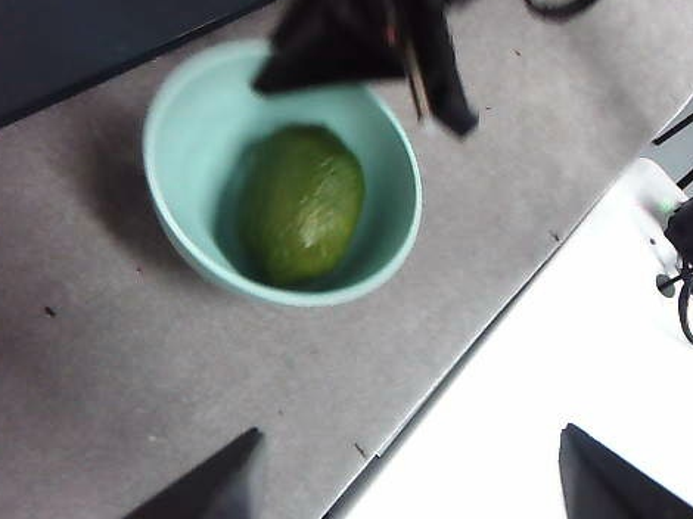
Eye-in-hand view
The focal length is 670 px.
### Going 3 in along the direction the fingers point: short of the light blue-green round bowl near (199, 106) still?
yes

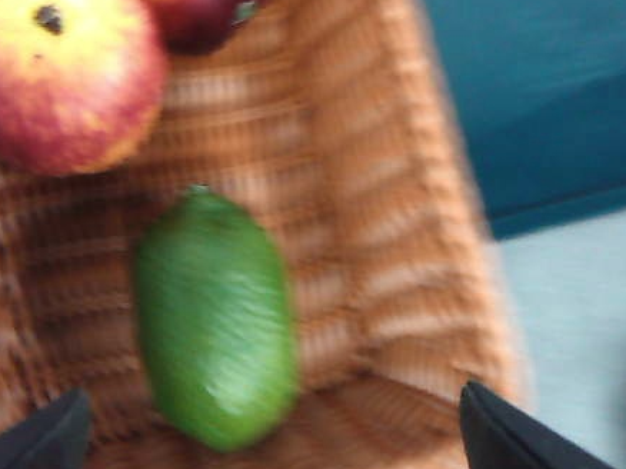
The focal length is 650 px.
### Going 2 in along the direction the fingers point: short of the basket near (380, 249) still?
yes

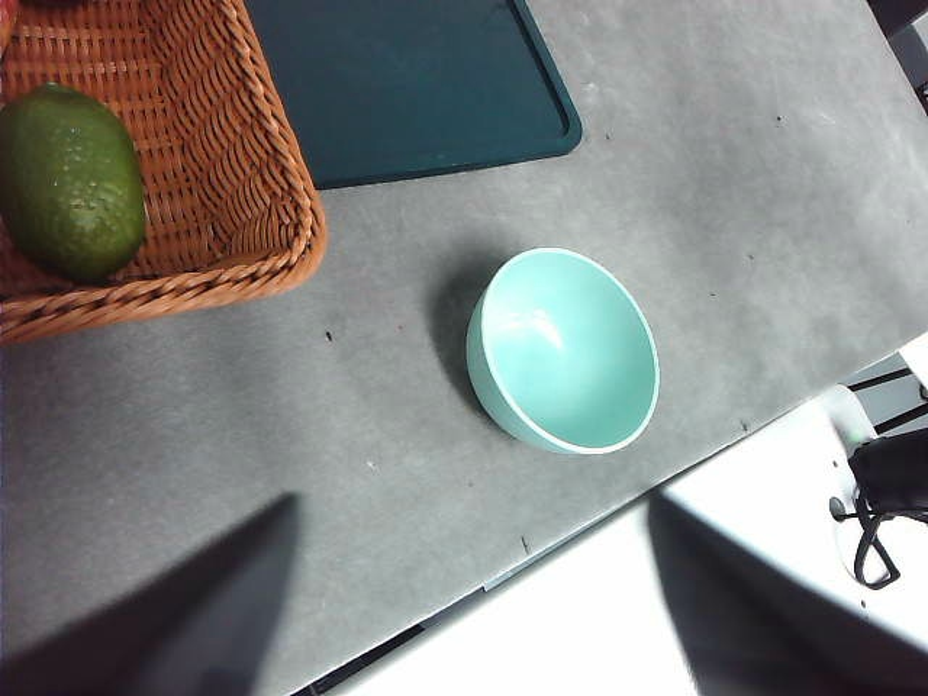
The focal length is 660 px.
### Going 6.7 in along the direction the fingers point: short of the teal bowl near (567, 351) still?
yes

